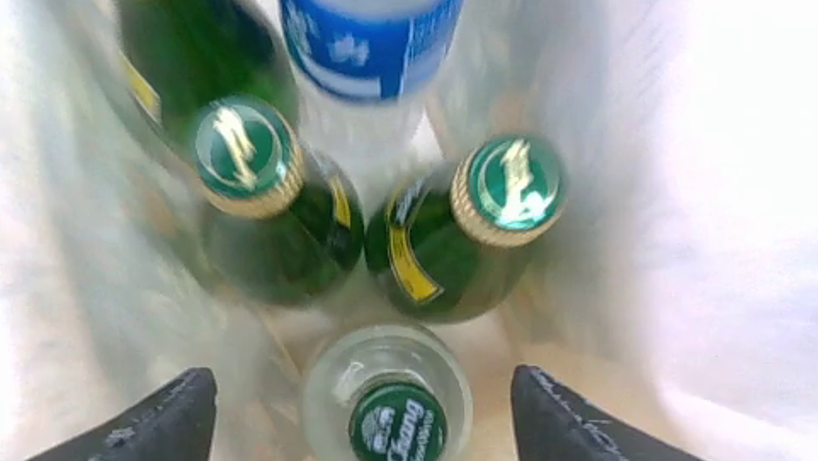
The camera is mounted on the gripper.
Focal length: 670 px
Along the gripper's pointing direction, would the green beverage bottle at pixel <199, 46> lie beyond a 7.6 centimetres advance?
yep
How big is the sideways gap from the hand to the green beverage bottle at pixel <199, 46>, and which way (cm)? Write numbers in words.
left five centimetres
